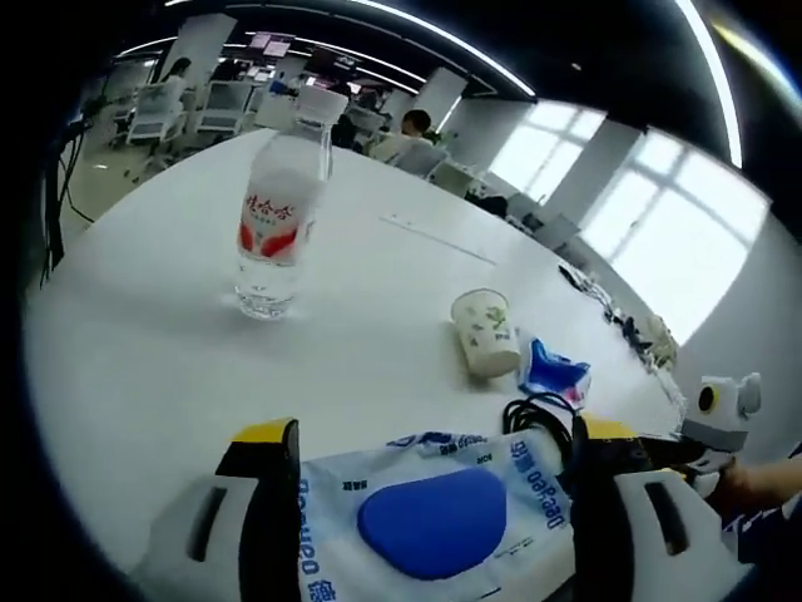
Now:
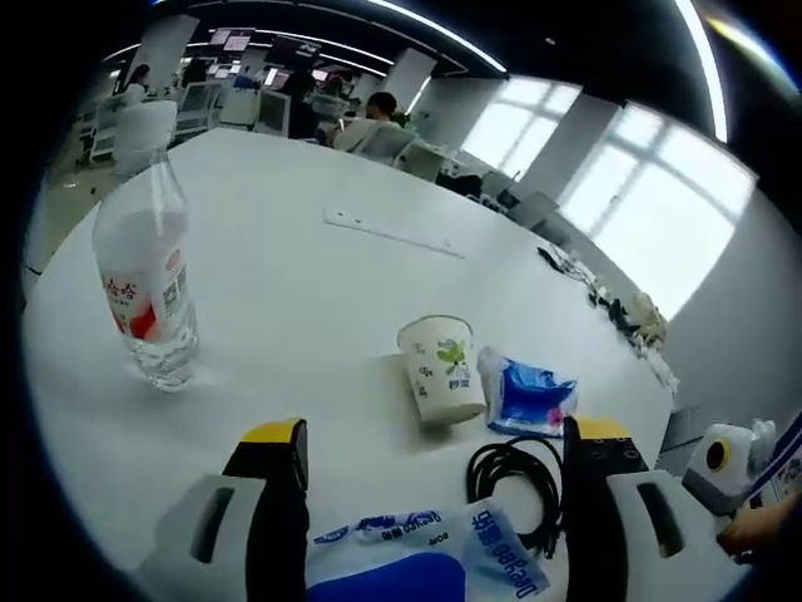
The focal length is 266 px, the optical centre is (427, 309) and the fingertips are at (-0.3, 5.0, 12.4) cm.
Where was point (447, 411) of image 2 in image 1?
[492, 361]
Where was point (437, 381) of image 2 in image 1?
[486, 334]
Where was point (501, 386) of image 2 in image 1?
[530, 356]
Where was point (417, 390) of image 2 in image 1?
[468, 343]
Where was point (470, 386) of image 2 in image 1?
[511, 340]
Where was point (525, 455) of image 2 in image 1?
[548, 414]
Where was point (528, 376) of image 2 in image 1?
[551, 355]
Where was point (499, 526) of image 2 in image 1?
[532, 455]
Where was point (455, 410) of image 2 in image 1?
[498, 359]
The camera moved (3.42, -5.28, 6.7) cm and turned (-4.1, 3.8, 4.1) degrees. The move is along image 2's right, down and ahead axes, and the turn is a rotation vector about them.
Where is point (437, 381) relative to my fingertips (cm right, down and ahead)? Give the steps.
Match in image 1: (486, 334)
Lens distortion: small
Without the rotation = (486, 334) rotated by (4.1, -3.8, -4.1) degrees = (468, 311)
Disparity in y = 311 - 381 = -70 px
Pixels from centre = 311 - 309 = 2 px
Depth = (focal length × move down - pixels from centre × move ahead) / disparity = (266 × (-5.28) - 2 × 6.7) / (-70) = (-1404.48 - 13.4) / (-70) = -1417.88 / (-70) = 20.3 cm
Right of the camera ≈ 0.8 cm
Down from the camera ≈ 5.7 cm
Offset = (right, down, depth) - fingertips = (0.8, 5.7, 20.3) - (-0.3, 5.0, 12.4) = (1.1, 0.7, 7.9) cm
Would the fingertips close on that exact spot? no
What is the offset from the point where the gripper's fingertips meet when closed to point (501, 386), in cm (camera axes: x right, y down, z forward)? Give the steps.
Match in image 1: (530, 356)
Lens distortion: small
Without the rotation = (530, 356) rotated by (4.1, -3.8, -4.1) degrees = (512, 329)
Disparity in y = 329 - 386 = -57 px
Pixels from centre = 329 - 309 = 20 px
Depth = (focal length × move down - pixels from centre × move ahead) / disparity = (266 × (-5.28) - 20 × 6.7) / (-57) = (-1404.48 - 134) / (-57) = -1538.48 / (-57) = 27.0 cm
Right of the camera ≈ 8.1 cm
Down from the camera ≈ 8.3 cm
Offset = (right, down, depth) - fingertips = (8.1, 8.3, 27.0) - (-0.3, 5.0, 12.4) = (8.4, 3.3, 14.6) cm
Would the fingertips close on that exact spot? no
